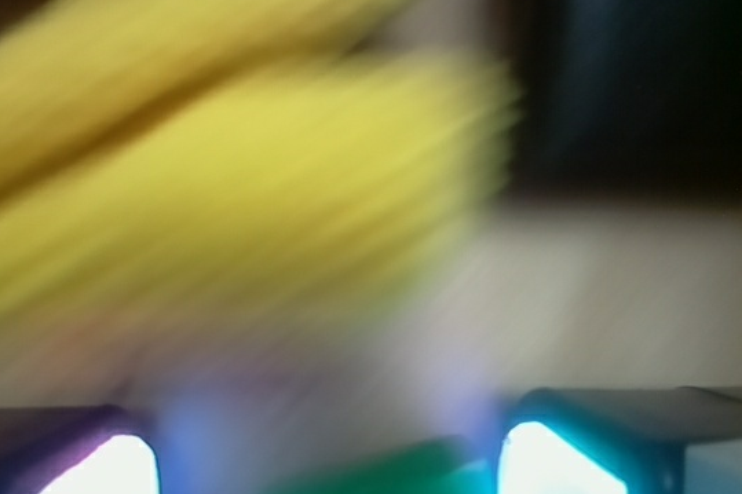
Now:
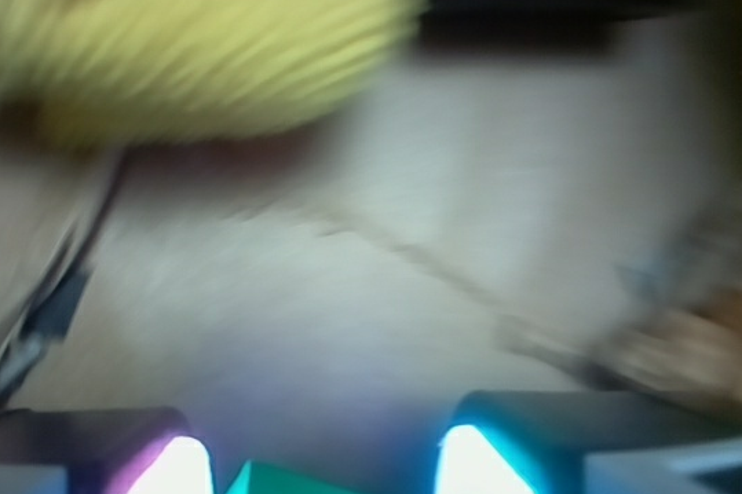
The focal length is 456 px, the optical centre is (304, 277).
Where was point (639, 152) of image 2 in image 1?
out of view
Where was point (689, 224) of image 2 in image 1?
out of view
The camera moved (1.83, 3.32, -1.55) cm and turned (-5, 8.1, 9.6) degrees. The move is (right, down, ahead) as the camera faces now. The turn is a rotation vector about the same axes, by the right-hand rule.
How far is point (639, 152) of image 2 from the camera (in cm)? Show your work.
In image 1: out of view, so can't triangulate
Estimated depth ≈ 9.7 cm
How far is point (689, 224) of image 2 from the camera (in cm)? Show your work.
In image 1: out of view, so can't triangulate
Estimated depth ≈ 9.7 cm
